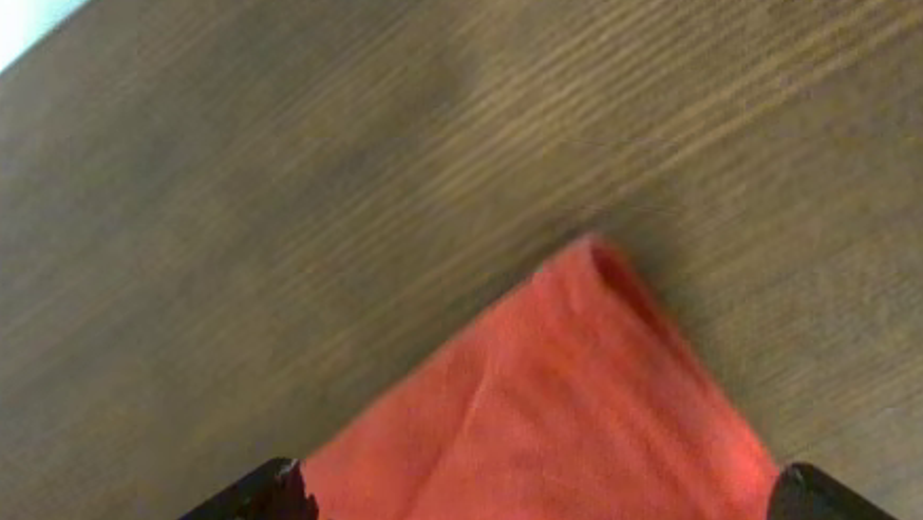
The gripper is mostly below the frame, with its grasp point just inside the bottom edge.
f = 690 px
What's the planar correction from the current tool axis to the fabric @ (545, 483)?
0.002 meters to the right and 0.032 meters down.
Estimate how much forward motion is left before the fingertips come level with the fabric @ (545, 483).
0.036 meters.
